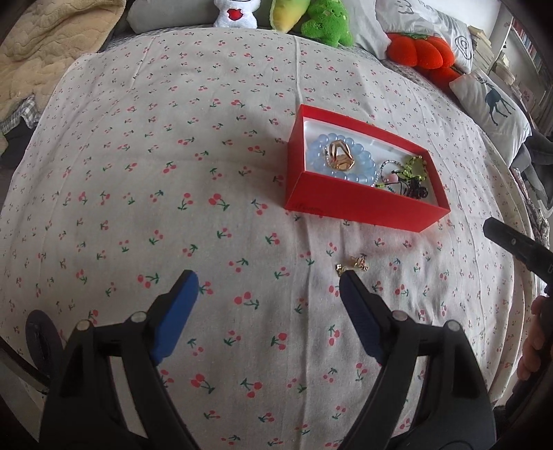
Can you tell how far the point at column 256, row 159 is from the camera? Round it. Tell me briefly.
It's roughly 21 cm from the lens.
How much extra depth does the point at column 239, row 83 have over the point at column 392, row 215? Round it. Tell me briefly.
9 cm.
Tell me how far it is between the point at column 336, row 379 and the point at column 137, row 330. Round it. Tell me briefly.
I'd say 15 cm.
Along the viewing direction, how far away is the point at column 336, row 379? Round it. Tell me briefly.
About 13 cm from the camera.
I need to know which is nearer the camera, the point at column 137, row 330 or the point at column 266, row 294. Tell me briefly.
The point at column 137, row 330 is in front.
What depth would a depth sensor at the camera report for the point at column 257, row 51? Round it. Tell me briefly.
I'd say 29 cm.
